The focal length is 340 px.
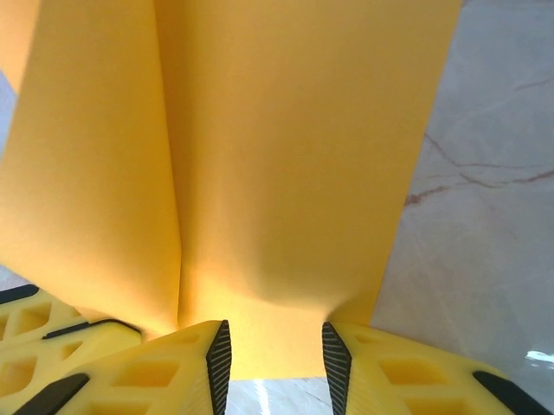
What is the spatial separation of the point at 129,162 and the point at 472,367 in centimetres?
8.3

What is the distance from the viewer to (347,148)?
0.211 feet

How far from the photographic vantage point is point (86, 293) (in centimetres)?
9.6

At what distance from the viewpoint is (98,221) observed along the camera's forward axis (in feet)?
0.270

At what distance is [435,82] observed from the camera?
2.04 inches

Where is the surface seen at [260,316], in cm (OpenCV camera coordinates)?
(-0.4, 3.3, 10.4)

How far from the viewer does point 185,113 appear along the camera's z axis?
8.0 cm

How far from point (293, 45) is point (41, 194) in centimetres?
6.3

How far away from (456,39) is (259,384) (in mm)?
123

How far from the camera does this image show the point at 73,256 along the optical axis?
0.280 feet

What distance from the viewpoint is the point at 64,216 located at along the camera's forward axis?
7.9 cm

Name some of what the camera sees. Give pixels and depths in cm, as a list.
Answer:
- orange paper (260, 156): 7.5 cm

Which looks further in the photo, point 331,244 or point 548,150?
point 331,244

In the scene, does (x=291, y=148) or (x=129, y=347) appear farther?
(x=129, y=347)

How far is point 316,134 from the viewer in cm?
6.6

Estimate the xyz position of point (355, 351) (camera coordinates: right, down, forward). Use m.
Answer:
(0.017, 0.030, 0.071)

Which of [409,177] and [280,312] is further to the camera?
[280,312]

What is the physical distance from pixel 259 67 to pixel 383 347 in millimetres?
63
